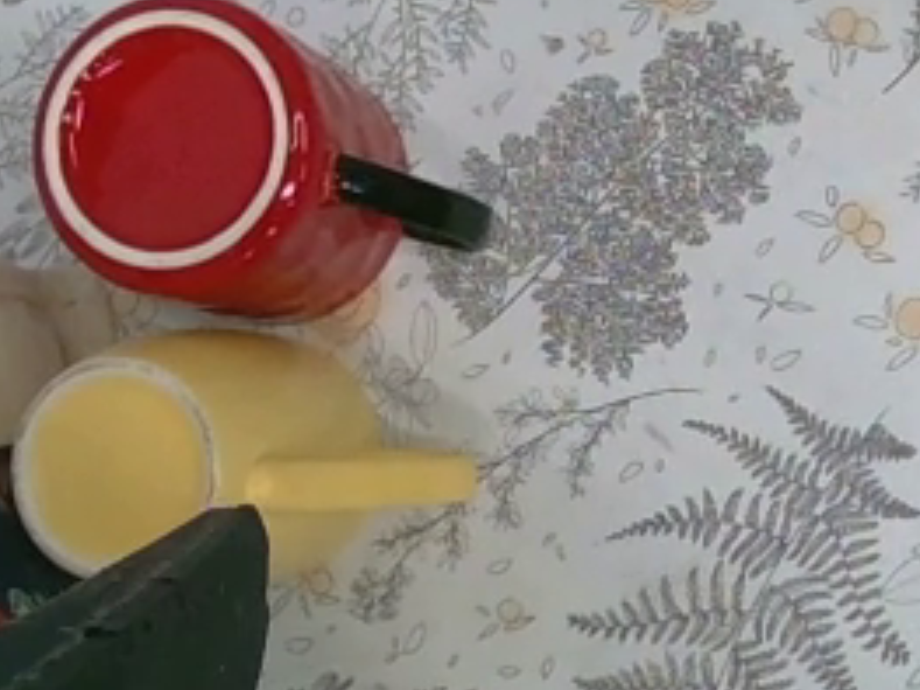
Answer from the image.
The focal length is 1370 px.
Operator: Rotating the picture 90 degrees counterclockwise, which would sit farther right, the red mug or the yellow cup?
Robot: the yellow cup
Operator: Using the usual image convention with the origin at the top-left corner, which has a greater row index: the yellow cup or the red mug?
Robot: the yellow cup
